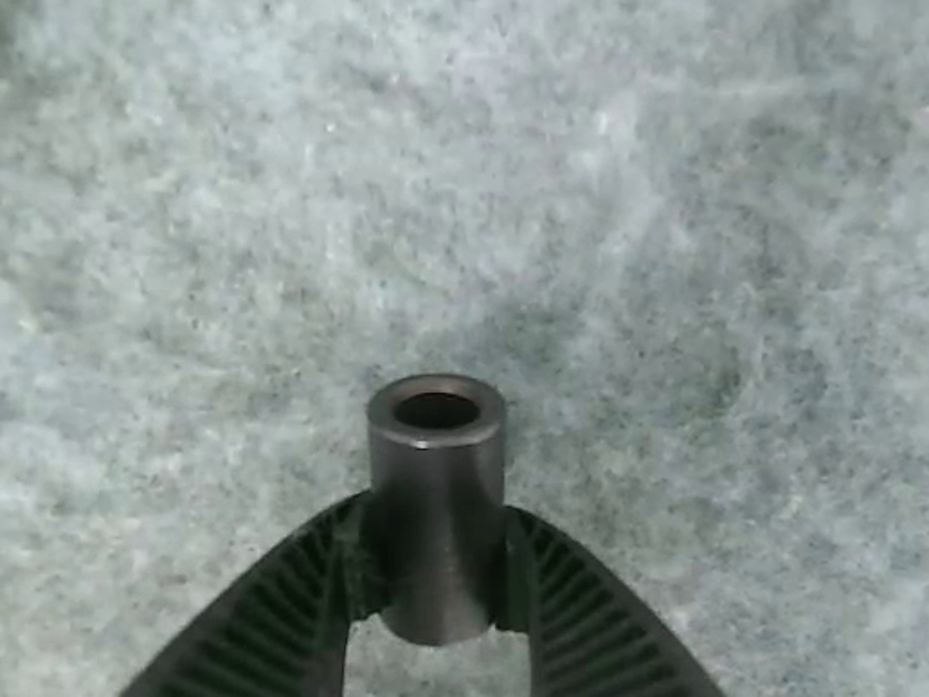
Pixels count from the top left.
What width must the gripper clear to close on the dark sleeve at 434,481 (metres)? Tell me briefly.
For the dark sleeve at 434,481, the width is 0.018 metres.
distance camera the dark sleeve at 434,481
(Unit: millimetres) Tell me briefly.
The camera is separated from the dark sleeve at 434,481 by 106 millimetres.
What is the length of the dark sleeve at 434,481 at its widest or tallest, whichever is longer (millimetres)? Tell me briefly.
Along its longest axis, the dark sleeve at 434,481 measures 40 millimetres.
